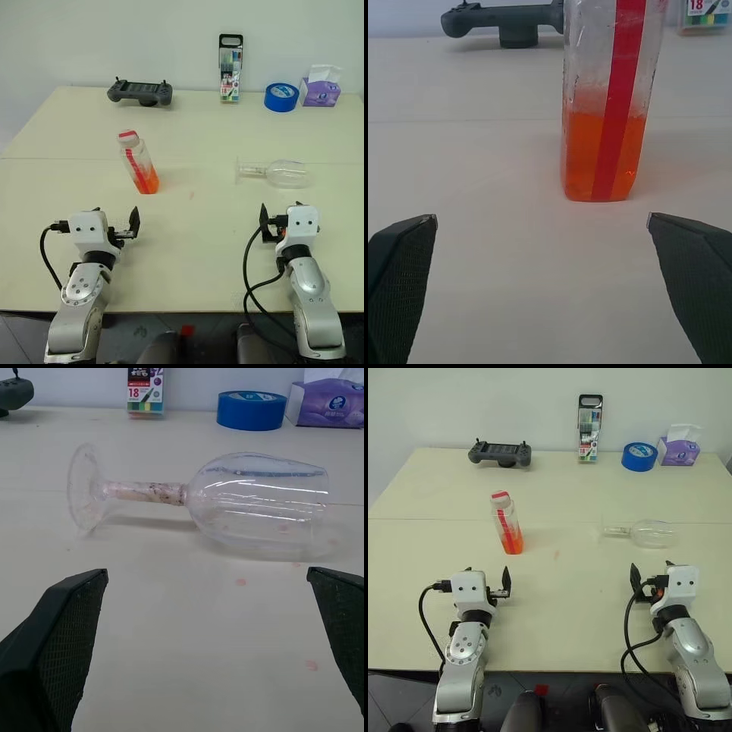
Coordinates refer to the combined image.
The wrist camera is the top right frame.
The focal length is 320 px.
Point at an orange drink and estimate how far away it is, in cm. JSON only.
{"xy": [581, 153], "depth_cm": 17.7}
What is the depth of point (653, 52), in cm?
14.8
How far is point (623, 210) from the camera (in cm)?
18.6
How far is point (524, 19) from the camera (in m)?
0.46
